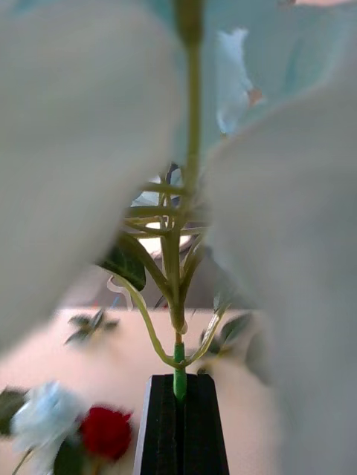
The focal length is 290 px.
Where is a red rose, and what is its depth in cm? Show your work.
Location: (105, 433)
Edges: (80, 427), (130, 439)
Span in pixels = sqrt((130 - 80)^2 + (439 - 427)^2) = 51 px
True span: about 7.7 cm
Depth = focal length * true span / span in pixels = 290 * 7.7 / 51 = 43.8 cm
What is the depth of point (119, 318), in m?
0.670
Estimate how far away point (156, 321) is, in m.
0.619
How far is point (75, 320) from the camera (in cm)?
72.1
